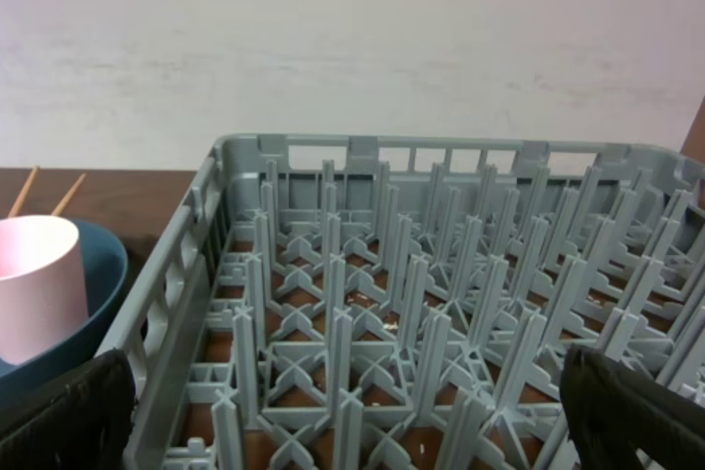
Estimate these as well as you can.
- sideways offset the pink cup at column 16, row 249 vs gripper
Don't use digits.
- twenty-two centimetres left
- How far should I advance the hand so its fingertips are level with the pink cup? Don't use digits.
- nineteen centimetres
